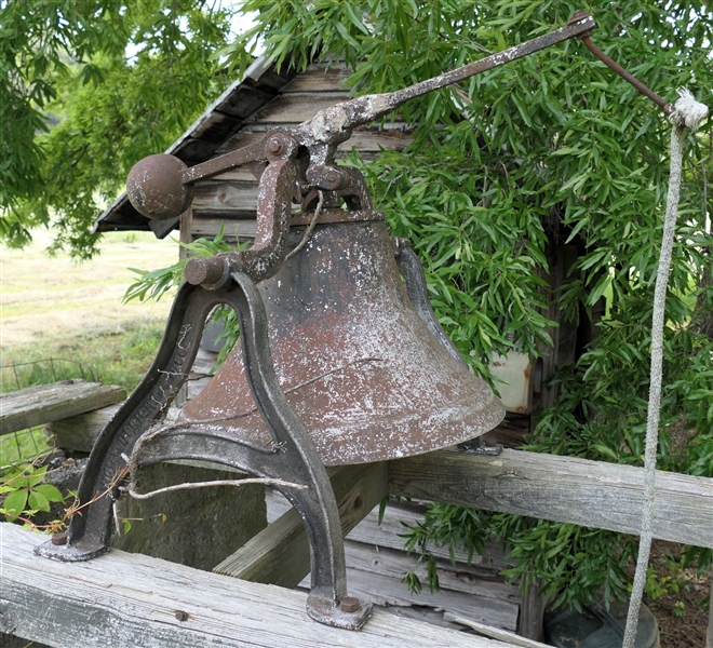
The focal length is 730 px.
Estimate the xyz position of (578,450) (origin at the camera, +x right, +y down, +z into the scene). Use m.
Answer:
(0.96, 0.55, 3.13)

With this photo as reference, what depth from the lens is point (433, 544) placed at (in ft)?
13.8

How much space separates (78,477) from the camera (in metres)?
2.59

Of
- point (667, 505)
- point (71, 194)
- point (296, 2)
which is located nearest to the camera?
point (667, 505)

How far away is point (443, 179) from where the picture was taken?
8.48ft

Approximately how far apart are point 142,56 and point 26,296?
9.21 metres

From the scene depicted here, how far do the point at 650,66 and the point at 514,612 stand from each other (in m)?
2.98

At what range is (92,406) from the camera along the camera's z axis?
2719mm

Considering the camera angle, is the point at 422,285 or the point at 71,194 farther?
the point at 71,194

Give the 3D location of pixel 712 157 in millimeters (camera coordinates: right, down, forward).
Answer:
(1373, -644, 2801)

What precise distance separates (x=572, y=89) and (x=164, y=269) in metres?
1.46

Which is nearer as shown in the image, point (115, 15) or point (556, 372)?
point (556, 372)

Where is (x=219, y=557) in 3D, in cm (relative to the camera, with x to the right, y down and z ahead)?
(-58, 100, 309)

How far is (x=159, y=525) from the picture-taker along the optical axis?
2.73 metres

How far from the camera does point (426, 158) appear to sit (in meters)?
2.63

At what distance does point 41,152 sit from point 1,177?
39cm

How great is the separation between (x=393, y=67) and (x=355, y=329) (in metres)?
1.29

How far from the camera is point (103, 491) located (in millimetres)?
1318

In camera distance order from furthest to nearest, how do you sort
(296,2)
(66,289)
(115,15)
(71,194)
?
(66,289) > (71,194) > (115,15) > (296,2)

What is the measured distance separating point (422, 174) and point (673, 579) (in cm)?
404

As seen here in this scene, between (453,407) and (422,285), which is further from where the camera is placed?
(422,285)

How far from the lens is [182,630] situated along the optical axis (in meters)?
1.08

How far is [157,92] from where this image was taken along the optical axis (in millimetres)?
6156
